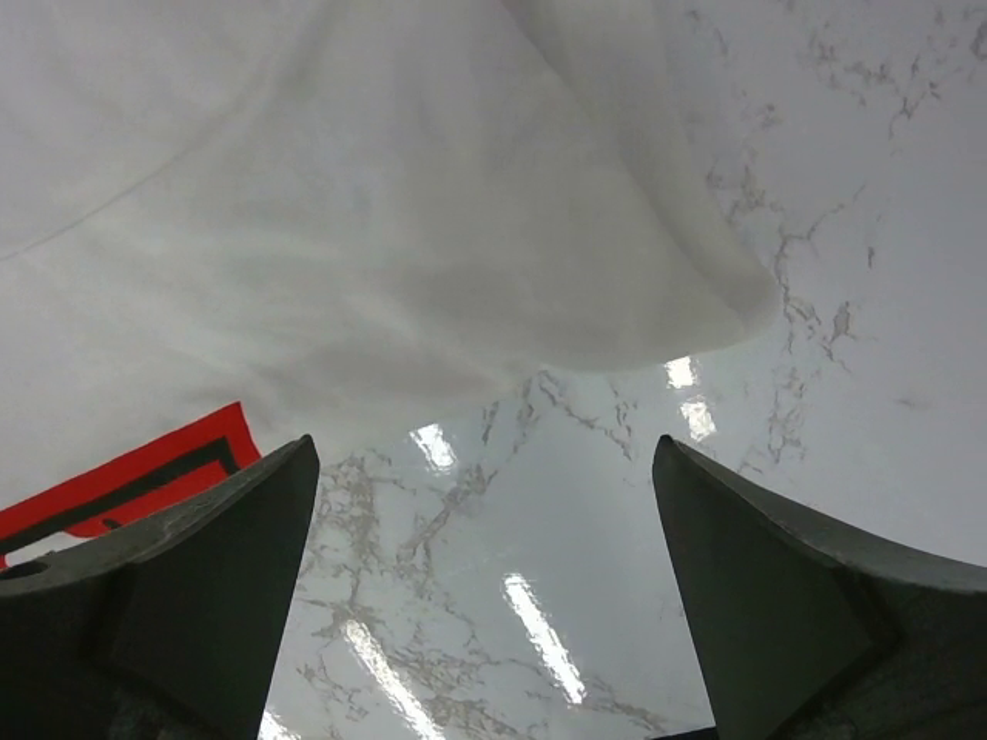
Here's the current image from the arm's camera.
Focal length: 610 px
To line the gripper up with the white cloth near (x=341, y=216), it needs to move 45 millimeters to the left.
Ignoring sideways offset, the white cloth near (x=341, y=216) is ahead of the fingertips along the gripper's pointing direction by 82 millimeters.
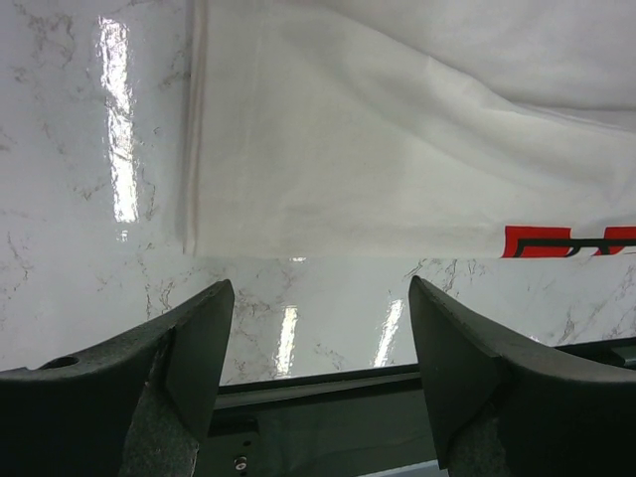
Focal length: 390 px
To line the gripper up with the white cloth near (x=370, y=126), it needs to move 29 millimeters to the right.
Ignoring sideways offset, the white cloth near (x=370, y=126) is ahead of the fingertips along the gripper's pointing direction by 115 millimeters.
